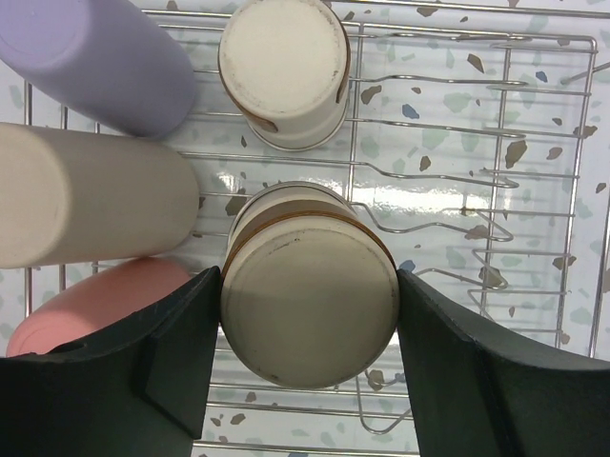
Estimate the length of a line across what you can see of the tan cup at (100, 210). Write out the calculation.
True size ≈ 6.5 cm
Opposite edges: (100, 134), (100, 260)
Size in pixels = 260 − 134 = 126 px
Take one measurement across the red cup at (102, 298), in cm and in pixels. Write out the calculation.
True size ≈ 11.5 cm
Opposite edges: (8, 343), (179, 263)
Size in pixels = √((179 − 8)² + (343 − 263)²) = 189 px
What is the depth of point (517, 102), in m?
0.30
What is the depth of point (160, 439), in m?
0.08
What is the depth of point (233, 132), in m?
0.30
